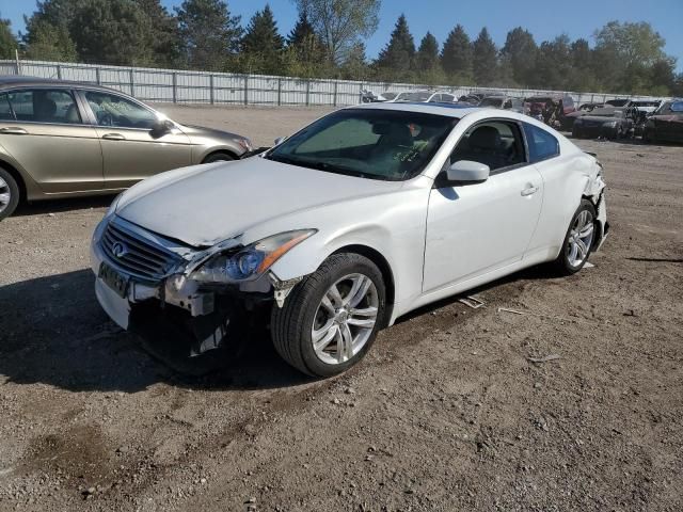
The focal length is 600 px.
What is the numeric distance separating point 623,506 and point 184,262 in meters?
2.39

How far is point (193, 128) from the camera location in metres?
8.05

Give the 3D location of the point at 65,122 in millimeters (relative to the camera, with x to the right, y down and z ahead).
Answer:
(-3162, -1535, 6895)

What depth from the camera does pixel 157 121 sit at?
7.68 metres

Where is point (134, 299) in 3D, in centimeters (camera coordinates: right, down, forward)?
(-112, 24, 328)

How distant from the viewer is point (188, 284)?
3125mm

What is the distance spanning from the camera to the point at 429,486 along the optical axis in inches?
107

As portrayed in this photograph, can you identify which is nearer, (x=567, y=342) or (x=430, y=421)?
(x=430, y=421)

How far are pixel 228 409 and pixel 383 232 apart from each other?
1.35 metres

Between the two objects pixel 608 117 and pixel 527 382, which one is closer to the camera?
pixel 527 382

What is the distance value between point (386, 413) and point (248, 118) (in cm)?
2662

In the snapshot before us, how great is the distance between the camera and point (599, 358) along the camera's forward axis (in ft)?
13.4

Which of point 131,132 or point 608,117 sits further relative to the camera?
point 608,117

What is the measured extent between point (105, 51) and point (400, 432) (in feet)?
239

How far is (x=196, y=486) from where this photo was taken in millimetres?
2656

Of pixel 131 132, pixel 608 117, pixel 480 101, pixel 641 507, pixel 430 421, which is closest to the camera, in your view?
pixel 641 507

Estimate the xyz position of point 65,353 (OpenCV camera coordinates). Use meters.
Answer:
(-1.72, 0.61, 3.75)

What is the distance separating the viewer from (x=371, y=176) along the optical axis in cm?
405

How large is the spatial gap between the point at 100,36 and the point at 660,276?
70910 millimetres

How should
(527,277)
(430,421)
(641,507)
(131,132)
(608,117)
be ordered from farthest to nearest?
(608,117) → (131,132) → (527,277) → (430,421) → (641,507)

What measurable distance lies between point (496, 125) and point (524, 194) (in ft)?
1.98

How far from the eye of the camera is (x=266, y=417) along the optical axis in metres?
3.20

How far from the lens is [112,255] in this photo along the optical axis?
3568 millimetres
